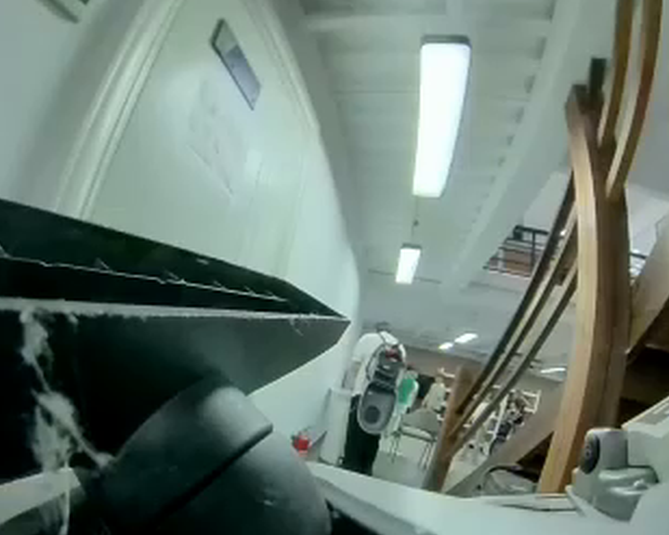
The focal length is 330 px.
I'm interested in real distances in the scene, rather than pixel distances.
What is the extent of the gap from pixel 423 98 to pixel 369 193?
164.7cm

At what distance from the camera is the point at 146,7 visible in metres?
0.481

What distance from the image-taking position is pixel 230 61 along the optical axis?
850 mm

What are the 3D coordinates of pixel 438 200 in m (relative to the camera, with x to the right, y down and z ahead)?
(0.920, -0.583, 3.066)

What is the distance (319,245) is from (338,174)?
612 mm

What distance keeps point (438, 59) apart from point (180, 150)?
116.2 centimetres

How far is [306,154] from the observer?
1.596 m

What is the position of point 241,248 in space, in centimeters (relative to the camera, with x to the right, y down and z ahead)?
(-29.9, -6.9, 106.0)

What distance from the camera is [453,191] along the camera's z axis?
2.897 metres

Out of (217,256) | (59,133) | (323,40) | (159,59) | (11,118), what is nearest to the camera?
(11,118)

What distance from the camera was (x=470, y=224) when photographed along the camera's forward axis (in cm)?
335.7

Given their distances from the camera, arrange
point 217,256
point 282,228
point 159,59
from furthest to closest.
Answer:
point 282,228, point 217,256, point 159,59

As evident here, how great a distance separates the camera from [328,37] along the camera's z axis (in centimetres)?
164.5

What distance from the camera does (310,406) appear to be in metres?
2.932

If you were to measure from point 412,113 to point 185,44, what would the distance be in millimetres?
1740

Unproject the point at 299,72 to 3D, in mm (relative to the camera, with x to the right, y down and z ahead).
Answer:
(-96, -828, 1343)

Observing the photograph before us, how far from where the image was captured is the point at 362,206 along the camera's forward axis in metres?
3.475

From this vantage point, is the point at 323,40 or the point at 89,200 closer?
the point at 89,200

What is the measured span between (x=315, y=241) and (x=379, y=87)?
992mm

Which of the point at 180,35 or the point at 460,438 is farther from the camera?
the point at 460,438

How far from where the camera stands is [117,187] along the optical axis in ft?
1.690

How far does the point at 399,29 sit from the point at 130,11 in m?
1.302

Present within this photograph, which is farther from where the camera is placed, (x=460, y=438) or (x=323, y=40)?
(x=460, y=438)
